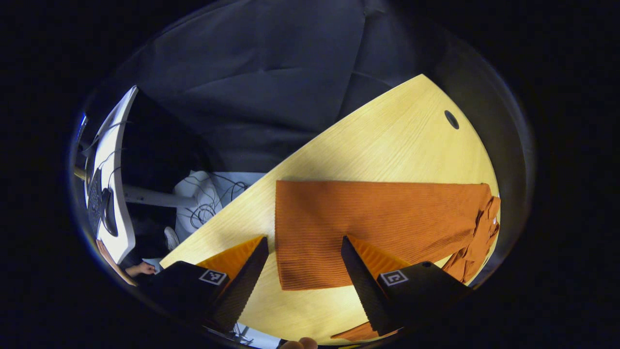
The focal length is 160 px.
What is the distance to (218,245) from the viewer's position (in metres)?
0.136

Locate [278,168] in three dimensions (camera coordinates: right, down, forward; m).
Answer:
(-0.029, -0.010, 0.153)

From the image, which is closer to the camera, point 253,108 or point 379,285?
point 379,285

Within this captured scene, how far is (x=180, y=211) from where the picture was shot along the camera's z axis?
72.6 centimetres

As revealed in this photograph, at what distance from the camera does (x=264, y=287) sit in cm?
13.0

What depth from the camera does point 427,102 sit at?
20.3 cm

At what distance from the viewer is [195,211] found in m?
0.771

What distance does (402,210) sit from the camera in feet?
0.514

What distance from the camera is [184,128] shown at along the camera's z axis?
0.550 meters

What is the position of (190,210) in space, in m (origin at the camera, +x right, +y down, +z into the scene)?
(-0.744, 0.232, 0.756)

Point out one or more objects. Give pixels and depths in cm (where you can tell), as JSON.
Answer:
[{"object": "white side desk", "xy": [117, 192]}, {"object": "yellow wooden bench", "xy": [383, 146], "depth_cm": 17.0}]

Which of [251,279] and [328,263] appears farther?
[328,263]

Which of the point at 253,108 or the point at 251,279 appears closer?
the point at 251,279

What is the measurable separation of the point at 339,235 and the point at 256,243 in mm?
79

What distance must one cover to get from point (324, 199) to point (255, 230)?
0.079 m

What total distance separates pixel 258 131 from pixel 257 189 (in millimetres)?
617

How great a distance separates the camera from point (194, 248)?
13.0cm

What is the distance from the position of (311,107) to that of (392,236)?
57.0 cm
